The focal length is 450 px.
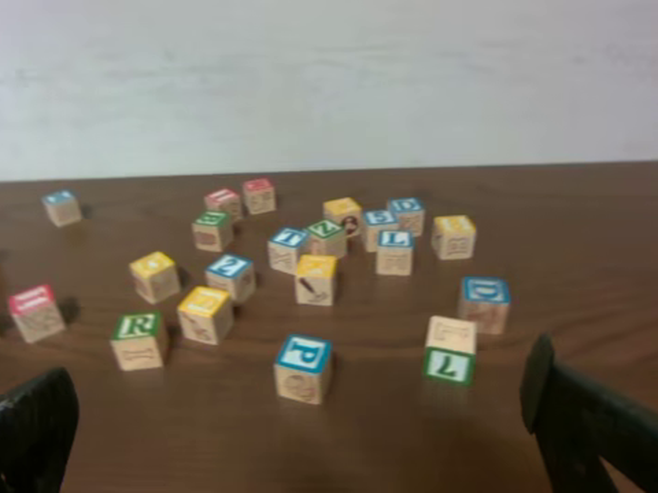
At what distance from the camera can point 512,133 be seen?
1.955 feet

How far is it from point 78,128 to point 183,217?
225mm

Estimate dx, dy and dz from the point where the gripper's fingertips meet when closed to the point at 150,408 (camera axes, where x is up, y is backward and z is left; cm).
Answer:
(-7.4, -19.3, 11.2)

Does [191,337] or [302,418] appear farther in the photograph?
[191,337]

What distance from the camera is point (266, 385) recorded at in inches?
11.98

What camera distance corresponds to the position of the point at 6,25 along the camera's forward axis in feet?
1.694

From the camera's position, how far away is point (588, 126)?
0.594 m

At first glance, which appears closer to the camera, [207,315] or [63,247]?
[207,315]

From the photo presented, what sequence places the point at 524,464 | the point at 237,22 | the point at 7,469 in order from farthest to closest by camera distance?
the point at 237,22
the point at 524,464
the point at 7,469

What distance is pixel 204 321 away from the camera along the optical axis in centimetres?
32.5

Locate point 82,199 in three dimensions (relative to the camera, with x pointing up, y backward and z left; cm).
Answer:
(6.2, -56.2, 32.5)

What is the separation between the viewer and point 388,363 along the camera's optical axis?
1.054 ft

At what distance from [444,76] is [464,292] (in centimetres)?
33.0

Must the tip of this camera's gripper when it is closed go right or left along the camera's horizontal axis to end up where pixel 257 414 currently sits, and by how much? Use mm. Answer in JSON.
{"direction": "left", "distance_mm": 39}

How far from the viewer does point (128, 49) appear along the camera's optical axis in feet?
1.749

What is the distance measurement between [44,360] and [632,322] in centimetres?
45.0

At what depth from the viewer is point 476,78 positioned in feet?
1.835

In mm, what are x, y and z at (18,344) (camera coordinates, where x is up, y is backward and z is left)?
(-79, -337, 249)

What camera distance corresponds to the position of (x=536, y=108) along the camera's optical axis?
0.579 m

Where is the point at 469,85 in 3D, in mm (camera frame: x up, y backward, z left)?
(200, -563, -173)

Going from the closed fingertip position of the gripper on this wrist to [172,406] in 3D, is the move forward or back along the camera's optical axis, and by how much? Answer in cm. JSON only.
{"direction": "forward", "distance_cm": 19.5}

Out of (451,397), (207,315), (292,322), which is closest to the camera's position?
(451,397)

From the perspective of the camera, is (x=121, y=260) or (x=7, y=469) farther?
(x=121, y=260)

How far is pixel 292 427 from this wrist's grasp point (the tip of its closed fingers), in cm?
19.9

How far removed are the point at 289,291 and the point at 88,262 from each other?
21.6 cm

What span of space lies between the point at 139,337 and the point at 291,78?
1.256 feet

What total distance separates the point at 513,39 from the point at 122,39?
1.543ft
